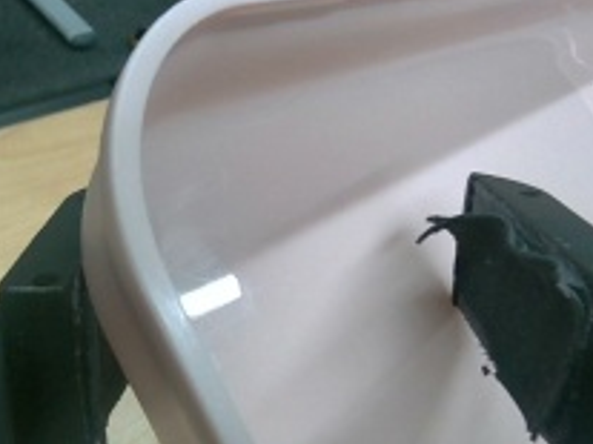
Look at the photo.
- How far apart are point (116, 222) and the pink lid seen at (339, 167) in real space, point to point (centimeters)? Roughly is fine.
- Roughly 7 centimetres.
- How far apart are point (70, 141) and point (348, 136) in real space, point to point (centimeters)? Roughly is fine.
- Roughly 22 centimetres.
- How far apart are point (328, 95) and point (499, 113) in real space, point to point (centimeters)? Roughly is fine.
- Roughly 6 centimetres.
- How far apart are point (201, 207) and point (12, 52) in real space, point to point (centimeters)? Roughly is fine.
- Roughly 146 centimetres.
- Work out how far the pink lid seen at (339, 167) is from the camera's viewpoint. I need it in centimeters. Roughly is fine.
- Roughly 13 centimetres.
